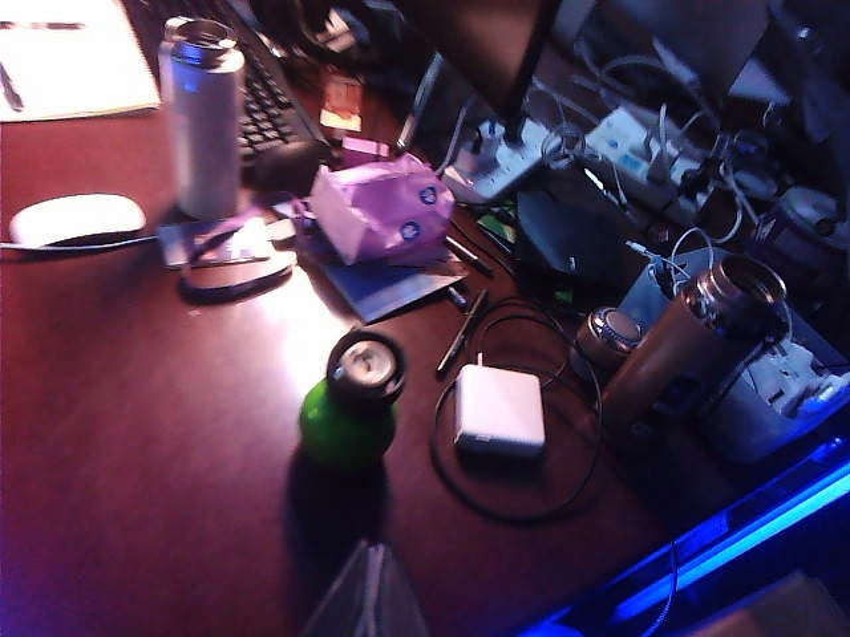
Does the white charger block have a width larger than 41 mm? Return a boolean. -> True
